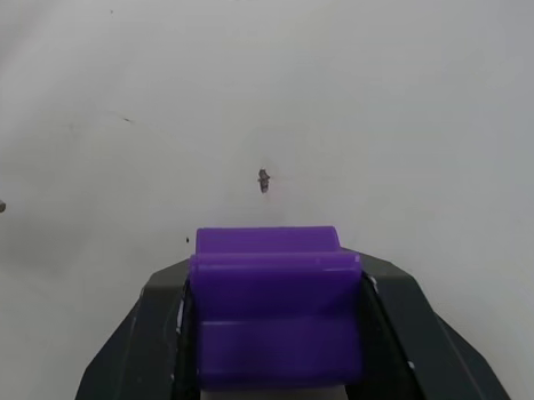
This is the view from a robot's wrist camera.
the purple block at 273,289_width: 28 millimeters.
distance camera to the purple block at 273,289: 77 millimeters.
